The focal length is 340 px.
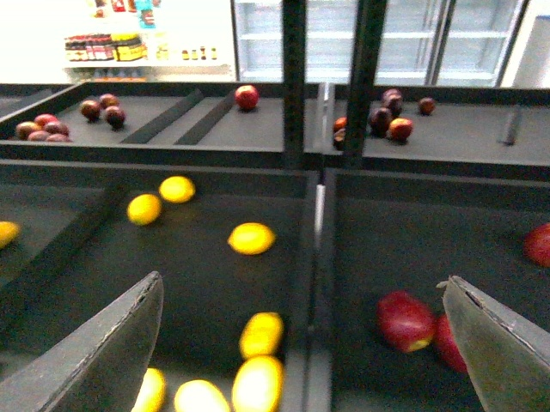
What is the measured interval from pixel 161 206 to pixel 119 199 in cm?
13.8

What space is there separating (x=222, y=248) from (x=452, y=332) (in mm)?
675

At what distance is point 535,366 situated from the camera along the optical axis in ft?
0.228

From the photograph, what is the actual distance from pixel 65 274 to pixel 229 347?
412 millimetres

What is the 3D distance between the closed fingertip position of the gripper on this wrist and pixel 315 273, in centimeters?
51.3

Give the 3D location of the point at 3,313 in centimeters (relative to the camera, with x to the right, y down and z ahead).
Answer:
(-47.8, 18.3, 59.5)

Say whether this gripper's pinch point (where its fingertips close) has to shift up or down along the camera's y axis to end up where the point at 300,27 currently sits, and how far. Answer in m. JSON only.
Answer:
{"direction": "up", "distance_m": 0.405}

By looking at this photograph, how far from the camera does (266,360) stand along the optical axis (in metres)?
0.471

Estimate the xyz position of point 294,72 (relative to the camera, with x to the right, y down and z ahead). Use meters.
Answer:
(0.043, -0.307, 0.760)

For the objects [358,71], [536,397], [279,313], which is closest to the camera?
[536,397]

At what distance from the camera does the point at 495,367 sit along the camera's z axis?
8.0 centimetres

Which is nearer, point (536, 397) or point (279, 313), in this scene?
point (536, 397)

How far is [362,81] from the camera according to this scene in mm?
759

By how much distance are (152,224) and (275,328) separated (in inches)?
17.61

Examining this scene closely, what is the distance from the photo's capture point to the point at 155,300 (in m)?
0.093

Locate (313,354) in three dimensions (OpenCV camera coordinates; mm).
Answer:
(51, 194, 455)

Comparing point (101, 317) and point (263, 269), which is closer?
point (101, 317)

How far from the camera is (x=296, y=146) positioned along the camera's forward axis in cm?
86.1

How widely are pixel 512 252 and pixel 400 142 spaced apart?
55.6 cm

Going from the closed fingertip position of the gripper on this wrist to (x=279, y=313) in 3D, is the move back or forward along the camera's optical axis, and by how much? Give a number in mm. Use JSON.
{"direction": "forward", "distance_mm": 479}

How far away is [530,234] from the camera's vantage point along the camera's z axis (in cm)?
69.4

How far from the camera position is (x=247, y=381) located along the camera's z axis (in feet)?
1.440

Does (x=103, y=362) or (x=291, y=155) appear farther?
(x=291, y=155)

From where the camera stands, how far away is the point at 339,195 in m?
0.901

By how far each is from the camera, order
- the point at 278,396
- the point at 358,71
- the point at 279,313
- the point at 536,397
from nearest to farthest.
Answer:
the point at 536,397, the point at 278,396, the point at 279,313, the point at 358,71

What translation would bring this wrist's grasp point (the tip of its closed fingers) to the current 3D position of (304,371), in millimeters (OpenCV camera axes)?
(30, 186, 340)

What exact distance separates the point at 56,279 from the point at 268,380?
519 millimetres
